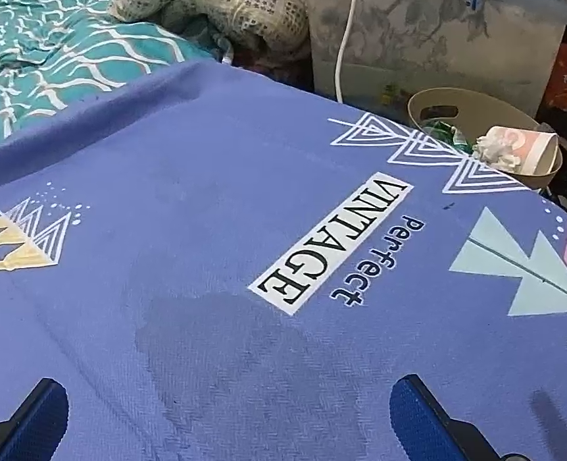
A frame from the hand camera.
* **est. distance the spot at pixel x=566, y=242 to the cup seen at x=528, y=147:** 7 in
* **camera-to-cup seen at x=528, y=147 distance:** 16 in
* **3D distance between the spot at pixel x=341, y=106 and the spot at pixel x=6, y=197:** 16 in
